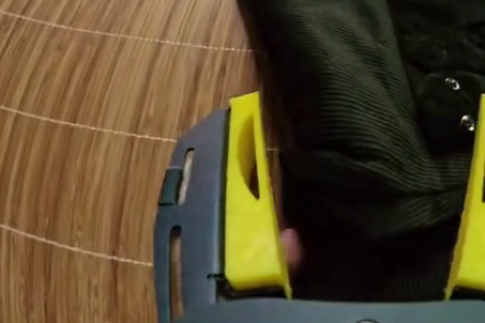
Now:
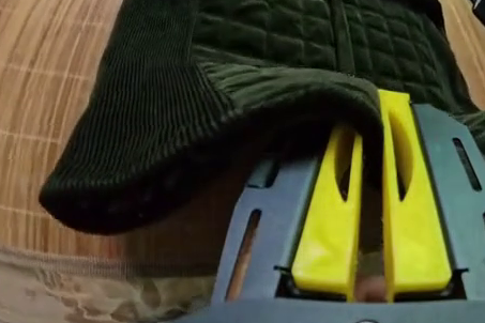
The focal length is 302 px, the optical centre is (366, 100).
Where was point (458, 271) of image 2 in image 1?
on the gripper
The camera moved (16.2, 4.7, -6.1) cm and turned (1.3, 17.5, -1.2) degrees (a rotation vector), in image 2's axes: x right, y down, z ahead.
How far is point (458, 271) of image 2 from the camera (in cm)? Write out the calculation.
In image 1: it moves with the camera, so can't triangulate
Estimated depth ~ 6.2 cm
